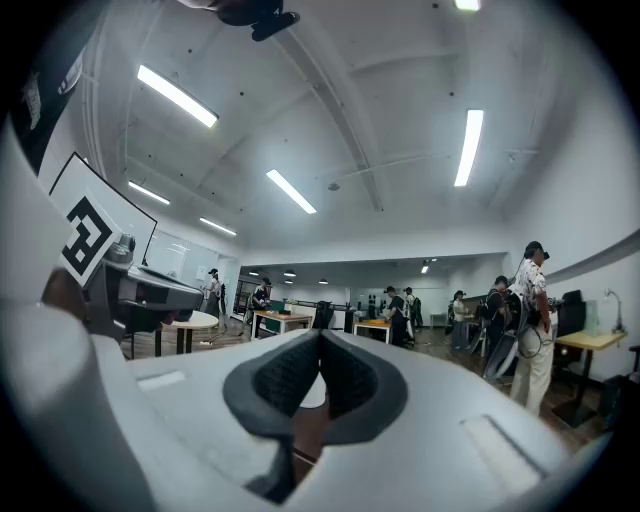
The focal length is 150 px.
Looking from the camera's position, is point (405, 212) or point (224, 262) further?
point (224, 262)

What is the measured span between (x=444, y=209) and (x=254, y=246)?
6083mm

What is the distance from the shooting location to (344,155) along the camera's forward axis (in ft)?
7.969

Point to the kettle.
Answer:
(317, 395)

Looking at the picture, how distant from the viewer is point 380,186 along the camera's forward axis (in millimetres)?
2881

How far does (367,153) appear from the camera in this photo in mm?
2206

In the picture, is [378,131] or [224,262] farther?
[224,262]

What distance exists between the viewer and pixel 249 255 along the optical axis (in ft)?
18.459

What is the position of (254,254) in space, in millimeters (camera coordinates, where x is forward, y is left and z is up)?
(5462, 2544, 69)

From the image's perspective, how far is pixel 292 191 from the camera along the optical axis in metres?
2.351

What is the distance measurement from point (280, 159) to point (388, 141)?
6.610 feet

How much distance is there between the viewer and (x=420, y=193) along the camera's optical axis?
281.6 cm

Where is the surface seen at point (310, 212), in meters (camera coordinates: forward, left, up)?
(2.959, 0.222, 0.880)

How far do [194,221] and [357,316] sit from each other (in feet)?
19.053

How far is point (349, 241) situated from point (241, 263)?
4.457m

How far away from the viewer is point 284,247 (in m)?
4.726

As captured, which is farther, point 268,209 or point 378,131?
point 268,209

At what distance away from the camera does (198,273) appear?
4.278 metres
